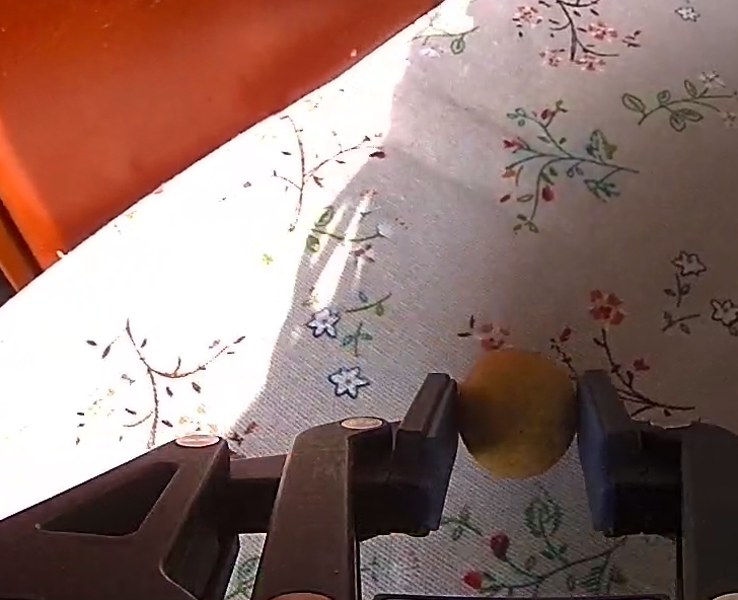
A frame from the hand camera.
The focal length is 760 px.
**I need to know: is the point at (530, 29) over 600 mm from the camera?**
No.

**Tell me the distance from the viewpoint to the point at (698, 362). I need it in mm. Leave out the unit.**
186

**Of the point at (235, 243) and the point at (622, 15), which sits deeper in the scene?**
point at (622, 15)

**From the camera's point of view, is the point at (187, 295) or the point at (10, 5) farther away?**
point at (187, 295)

